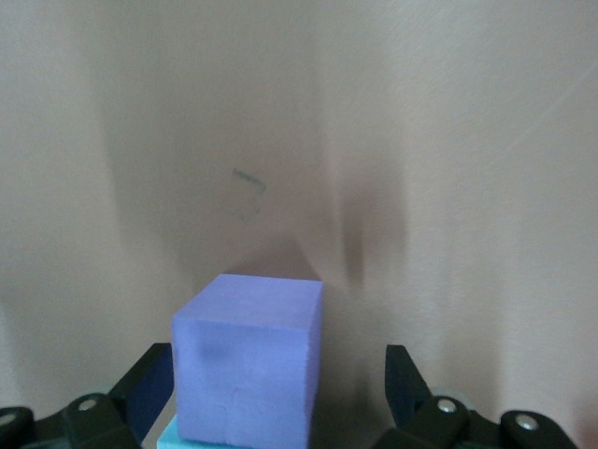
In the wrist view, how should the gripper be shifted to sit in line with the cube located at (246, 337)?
12 mm left; 20 mm up
